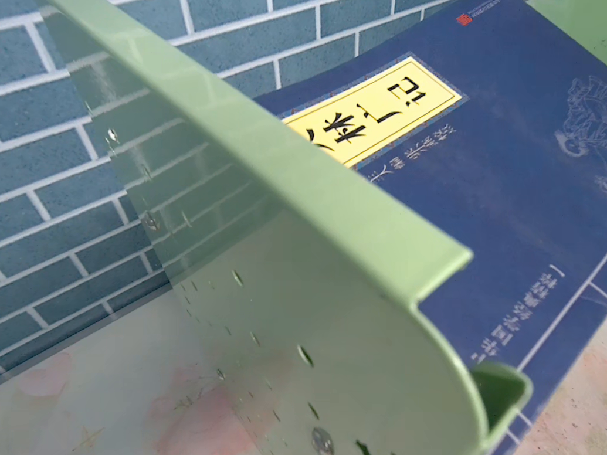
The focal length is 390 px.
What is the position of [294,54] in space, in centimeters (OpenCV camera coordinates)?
(-0.8, -18.9, 48.1)

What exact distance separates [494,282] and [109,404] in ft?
1.424

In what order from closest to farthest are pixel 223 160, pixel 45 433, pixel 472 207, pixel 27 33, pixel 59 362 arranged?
pixel 223 160 → pixel 472 207 → pixel 27 33 → pixel 45 433 → pixel 59 362

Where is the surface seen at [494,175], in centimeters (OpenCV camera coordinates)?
(6.7, -1.7, 13.4)

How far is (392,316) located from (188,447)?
403 mm

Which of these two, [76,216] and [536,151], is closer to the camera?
[536,151]

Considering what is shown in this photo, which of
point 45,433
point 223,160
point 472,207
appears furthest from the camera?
point 45,433

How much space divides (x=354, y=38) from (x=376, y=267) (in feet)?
1.732

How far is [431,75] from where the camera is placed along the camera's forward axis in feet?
0.526

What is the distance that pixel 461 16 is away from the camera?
0.179m

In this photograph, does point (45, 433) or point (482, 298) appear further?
point (45, 433)

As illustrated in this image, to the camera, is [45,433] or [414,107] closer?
[414,107]

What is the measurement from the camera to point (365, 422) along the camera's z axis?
8.0 cm

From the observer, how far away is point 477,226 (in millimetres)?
123

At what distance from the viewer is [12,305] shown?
0.435 metres

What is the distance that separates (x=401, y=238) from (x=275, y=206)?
0.076 feet

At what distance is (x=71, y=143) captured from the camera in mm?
390

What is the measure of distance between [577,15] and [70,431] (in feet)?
1.978

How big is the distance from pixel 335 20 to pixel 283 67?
86 millimetres

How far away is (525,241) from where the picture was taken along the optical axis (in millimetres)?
120

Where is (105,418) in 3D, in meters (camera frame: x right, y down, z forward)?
(-0.200, 0.184, 0.412)

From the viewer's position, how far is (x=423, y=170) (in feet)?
0.445

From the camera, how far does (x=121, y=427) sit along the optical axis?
40.5 centimetres
